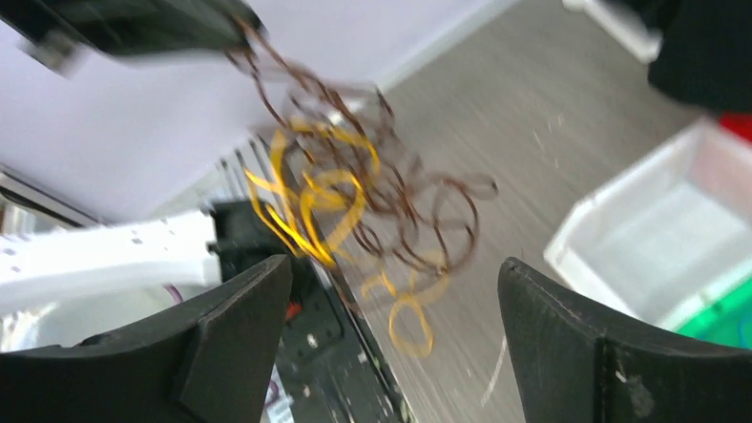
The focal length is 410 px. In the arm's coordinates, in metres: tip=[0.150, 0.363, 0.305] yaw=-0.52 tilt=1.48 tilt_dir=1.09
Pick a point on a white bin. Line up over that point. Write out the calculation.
White bin: at (698, 217)
Going straight down, the gripper lands at: (504, 404)
Error right in the image ≈ 0.209 m
Error up in the image ≈ 0.154 m
Image right, in the arm's axes = (cos(yaw), sin(yaw)) = (cos(-0.52), sin(-0.52)) = (0.868, -0.497)
Image up, in the arm's axes = (-sin(yaw), cos(yaw)) = (0.497, 0.868)
Move = error right × image right + error up × image up = 0.209 × (0.868, -0.497) + 0.154 × (0.497, 0.868) = (0.258, 0.030) m
Target = tip + move = (0.150, 0.363) + (0.258, 0.030) = (0.408, 0.393) m
Length of the move = √(0.258² + 0.030²) = 0.260 m
Lined up before moving (within 0.02 m)? 0.260 ≥ 0.02, so no
